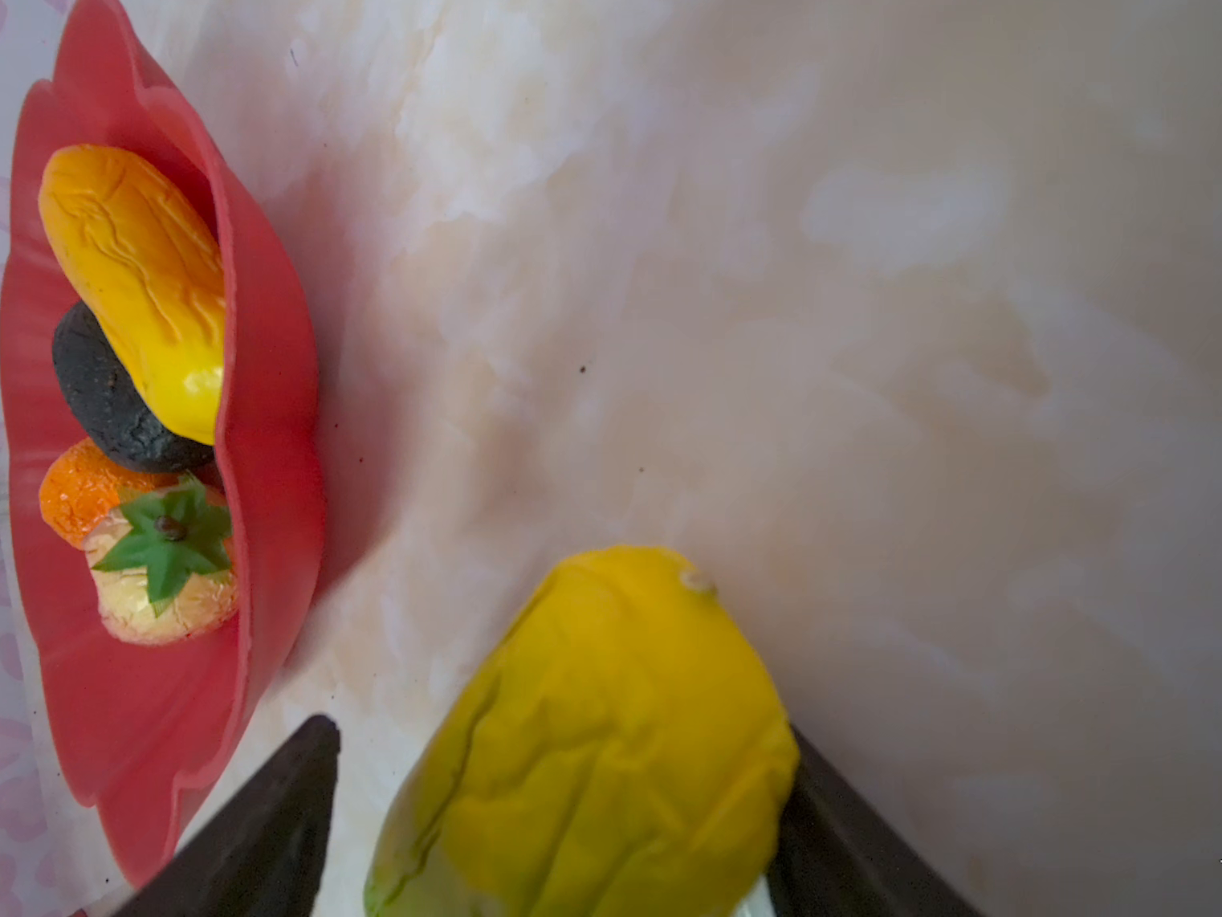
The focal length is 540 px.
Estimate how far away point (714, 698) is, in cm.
7.3
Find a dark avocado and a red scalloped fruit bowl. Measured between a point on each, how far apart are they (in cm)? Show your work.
Dark avocado: pixel (114, 417), depth ≈ 17.8 cm
Red scalloped fruit bowl: pixel (146, 711), depth ≈ 21.3 cm
Offset in the image plane ≈ 10.9 cm
Depth offset = 21.3 − 17.8 = 3.5 cm
Total distance = √(offset in the image plane² + depth offset²) = √(10.9² + 3.5²) = 11.4 cm
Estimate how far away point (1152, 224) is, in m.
0.07
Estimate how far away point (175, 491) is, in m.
0.18
